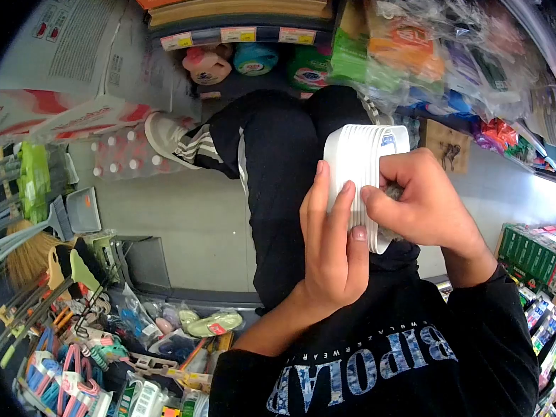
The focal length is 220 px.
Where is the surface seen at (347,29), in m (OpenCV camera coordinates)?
(0.117, -0.325, 0.277)

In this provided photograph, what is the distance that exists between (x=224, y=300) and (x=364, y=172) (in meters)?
0.950

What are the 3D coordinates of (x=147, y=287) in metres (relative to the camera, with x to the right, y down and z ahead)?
(-0.732, 0.425, 0.989)

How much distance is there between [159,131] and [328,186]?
0.539 m

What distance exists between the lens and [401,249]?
13.12 inches

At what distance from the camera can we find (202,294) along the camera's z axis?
3.280ft

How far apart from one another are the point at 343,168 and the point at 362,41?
11.71 inches

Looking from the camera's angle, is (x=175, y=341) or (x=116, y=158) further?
(x=175, y=341)

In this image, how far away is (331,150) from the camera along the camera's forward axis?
0.687 feet

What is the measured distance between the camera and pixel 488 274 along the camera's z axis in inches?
7.36

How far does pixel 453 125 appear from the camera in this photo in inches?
27.05

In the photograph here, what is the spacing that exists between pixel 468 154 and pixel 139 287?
73.33 inches

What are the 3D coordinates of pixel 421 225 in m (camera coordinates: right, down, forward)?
(0.122, 0.014, 0.157)

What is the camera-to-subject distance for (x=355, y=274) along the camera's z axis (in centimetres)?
20.4

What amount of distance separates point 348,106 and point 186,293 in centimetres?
108.6

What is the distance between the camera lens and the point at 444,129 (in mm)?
688

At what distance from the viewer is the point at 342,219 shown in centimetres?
19.4

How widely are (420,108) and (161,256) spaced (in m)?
1.407

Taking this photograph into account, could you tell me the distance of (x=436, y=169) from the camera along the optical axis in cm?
14.8
